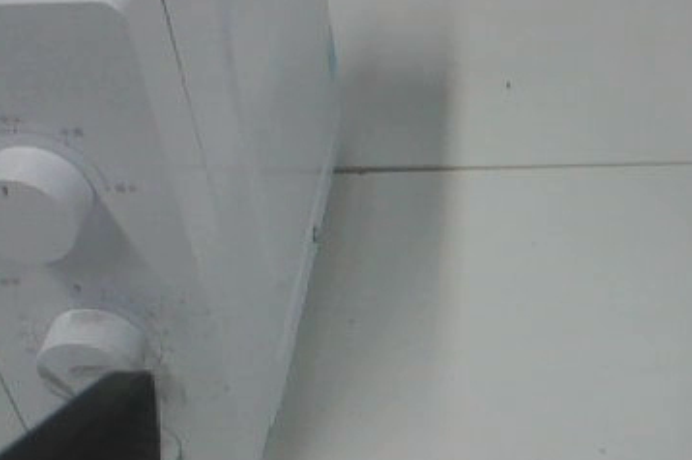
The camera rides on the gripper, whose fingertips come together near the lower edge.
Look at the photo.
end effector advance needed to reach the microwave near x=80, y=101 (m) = 0.200
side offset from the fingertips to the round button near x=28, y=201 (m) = 0.129 to the left
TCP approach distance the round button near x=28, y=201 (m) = 0.193
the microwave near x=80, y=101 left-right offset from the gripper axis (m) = 0.110 to the left
